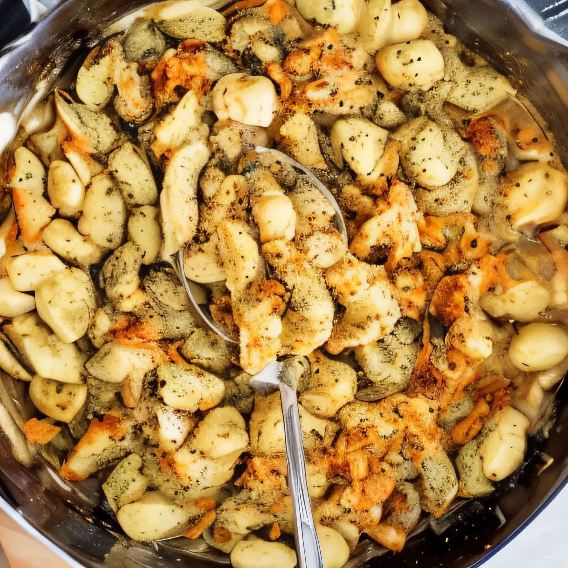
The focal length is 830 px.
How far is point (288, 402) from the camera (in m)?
0.348
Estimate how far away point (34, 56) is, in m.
0.339
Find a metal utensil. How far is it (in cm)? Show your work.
Location: (287, 396)
Endpoints: (258, 146), (301, 566)
Size in pixels = sqrt((301 - 258)^2 + (566 - 146)^2) = 422 px
Real size ≈ 17.5 cm
Depth = focal length * real size / size in pixels = 830 * 17.5 / 422 = 34.4 cm
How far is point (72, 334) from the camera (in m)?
0.350
